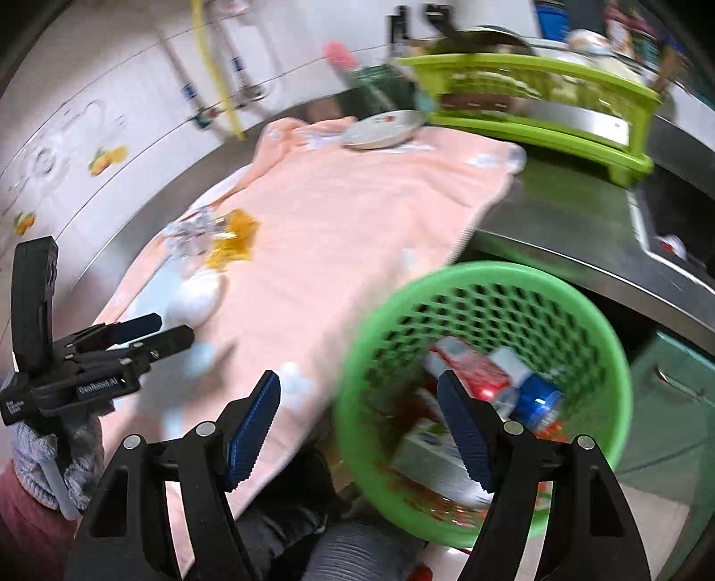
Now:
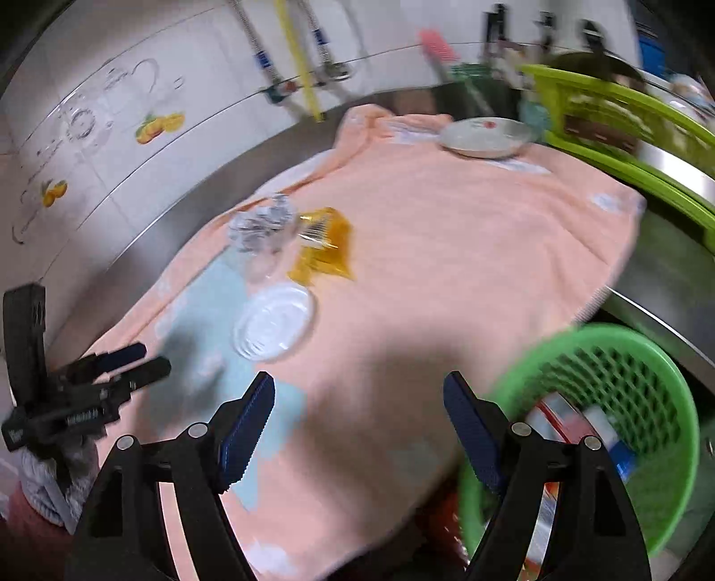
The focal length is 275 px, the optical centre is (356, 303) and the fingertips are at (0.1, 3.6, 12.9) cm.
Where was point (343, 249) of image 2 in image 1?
[246, 238]
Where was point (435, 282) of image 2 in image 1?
[310, 249]
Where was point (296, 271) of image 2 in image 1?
[211, 262]
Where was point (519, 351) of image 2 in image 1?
[377, 293]
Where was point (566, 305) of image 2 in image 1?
[431, 250]
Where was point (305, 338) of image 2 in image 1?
[215, 307]
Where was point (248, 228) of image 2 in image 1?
[178, 234]
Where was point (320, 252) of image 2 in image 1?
[226, 242]
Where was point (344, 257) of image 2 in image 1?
[246, 244]
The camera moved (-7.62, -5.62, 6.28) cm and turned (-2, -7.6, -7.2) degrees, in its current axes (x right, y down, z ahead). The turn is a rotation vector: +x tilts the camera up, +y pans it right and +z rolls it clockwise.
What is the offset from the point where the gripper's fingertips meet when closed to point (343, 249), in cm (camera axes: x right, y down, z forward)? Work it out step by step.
Match in image 1: (246, 238)
Lens distortion: too large to triangulate
Estimated depth: about 30.8 cm
Right of the camera: about -1.4 cm
Down from the camera: about -6.2 cm
From the fingertips = (right, down, depth) - fingertips = (-1.4, -6.2, 30.8) - (0.1, 3.6, 12.9) = (-1.5, -9.8, 17.9) cm
Would closing now pinch that exact spot? no
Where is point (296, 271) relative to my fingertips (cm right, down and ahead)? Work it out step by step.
Match in image 1: (211, 262)
Lens distortion: too large to triangulate
Estimated depth: about 30.1 cm
Right of the camera: about -6.7 cm
Down from the camera: about -3.6 cm
From the fingertips = (right, down, depth) - fingertips = (-6.7, -3.6, 30.1) - (0.1, 3.6, 12.9) = (-6.8, -7.2, 17.2) cm
Would closing now pinch that exact spot? no
